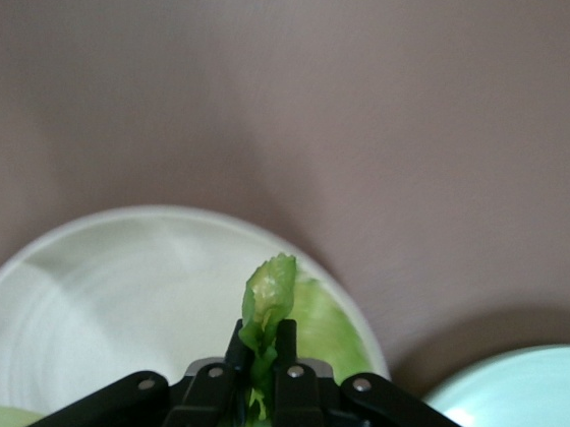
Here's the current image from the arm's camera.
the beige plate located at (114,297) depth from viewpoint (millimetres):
214
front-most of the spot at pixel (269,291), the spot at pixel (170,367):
spot at pixel (269,291)
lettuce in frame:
Yep
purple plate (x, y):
Purple plate not visible
